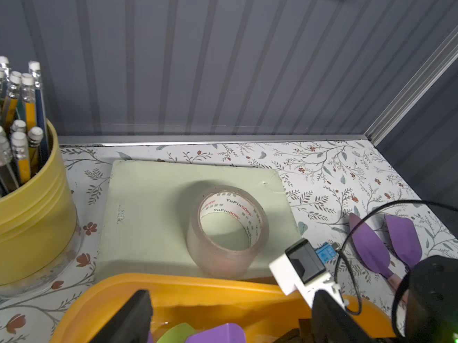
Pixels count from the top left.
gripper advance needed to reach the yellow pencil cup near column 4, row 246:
7 cm.
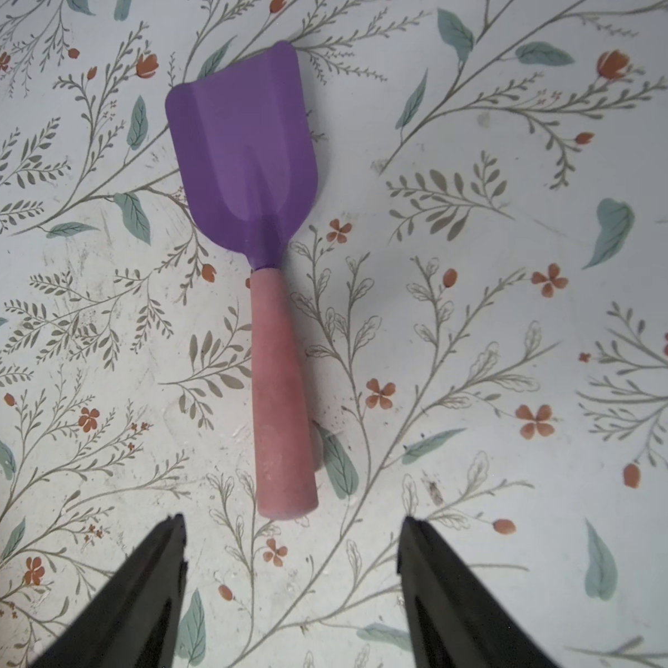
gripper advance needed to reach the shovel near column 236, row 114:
15 cm.
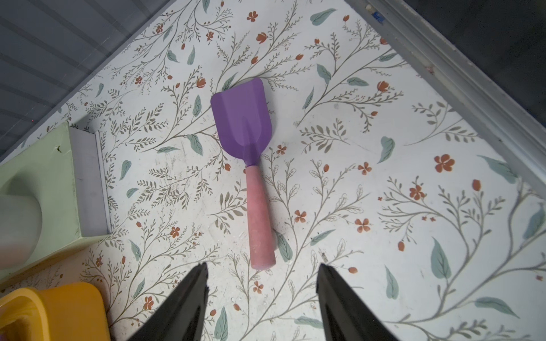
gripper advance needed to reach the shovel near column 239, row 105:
18 cm.
